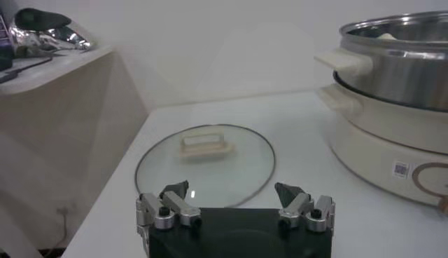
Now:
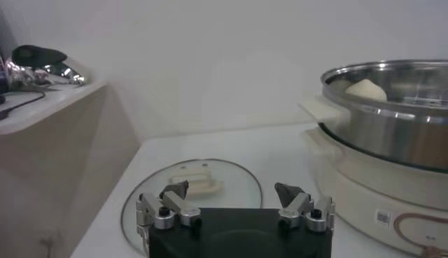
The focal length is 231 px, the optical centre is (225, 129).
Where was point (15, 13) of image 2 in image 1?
out of view
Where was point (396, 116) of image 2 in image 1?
[424, 57]
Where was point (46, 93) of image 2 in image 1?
[52, 57]
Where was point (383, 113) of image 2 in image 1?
[409, 56]
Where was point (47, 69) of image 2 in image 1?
[52, 33]
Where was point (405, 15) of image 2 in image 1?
out of view
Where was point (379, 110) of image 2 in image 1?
[406, 52]
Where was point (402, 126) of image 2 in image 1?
[429, 67]
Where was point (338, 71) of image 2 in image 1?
[357, 26]
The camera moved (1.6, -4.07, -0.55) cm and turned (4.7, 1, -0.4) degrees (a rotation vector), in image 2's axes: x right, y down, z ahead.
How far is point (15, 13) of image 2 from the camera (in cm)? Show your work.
Match in image 1: out of view, so can't triangulate
Depth ≈ 61.5 cm
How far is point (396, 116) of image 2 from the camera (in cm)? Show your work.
Match in image 1: (424, 57)
Lens distortion: small
With the camera's turn undone = (424, 57) rotated by (-4.7, -1, 0.4) degrees = (413, 80)
Shift in y = 80 - 116 = -36 px
Pixels from centre = 80 - 129 = -49 px
Depth = (focal length * move down - pixels from centre * move ahead) / shift = (231 * (-4.07) - (-49) * (-0.55)) / (-36) = (-940.17 - 26.95) / (-36) = -967.12 / (-36) = 26.9 cm
